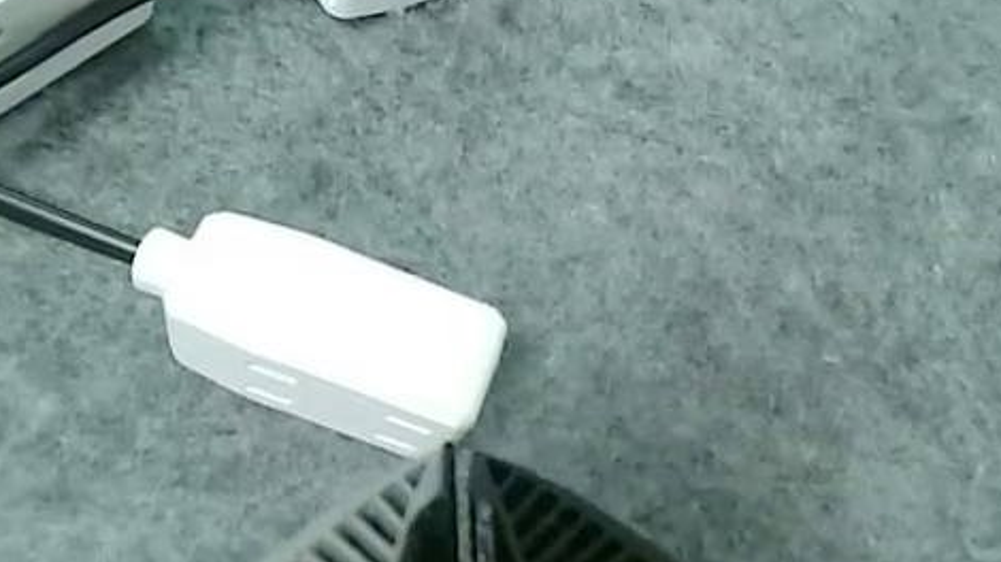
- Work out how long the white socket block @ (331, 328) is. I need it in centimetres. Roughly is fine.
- Maybe 6 cm.
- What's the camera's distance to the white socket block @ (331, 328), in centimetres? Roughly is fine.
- Roughly 14 cm from the viewpoint.
